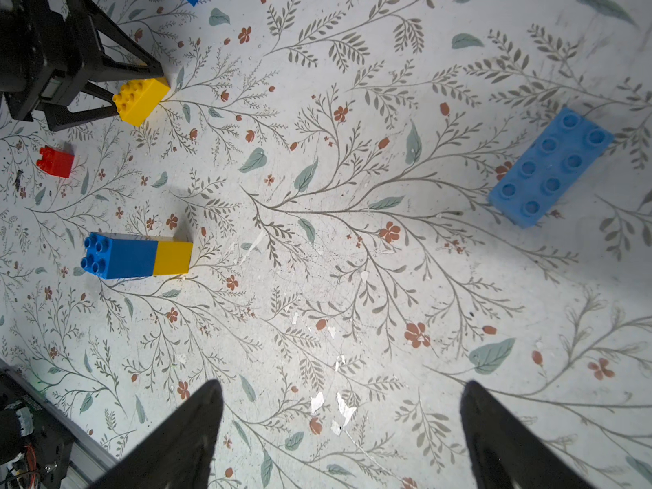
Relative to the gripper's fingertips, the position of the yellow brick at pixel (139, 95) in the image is higher.
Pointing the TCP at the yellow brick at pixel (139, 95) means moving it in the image up.
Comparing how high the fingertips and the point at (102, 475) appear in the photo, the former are higher.
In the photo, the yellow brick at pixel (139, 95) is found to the left of the gripper.
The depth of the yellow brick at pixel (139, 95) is 306 mm.
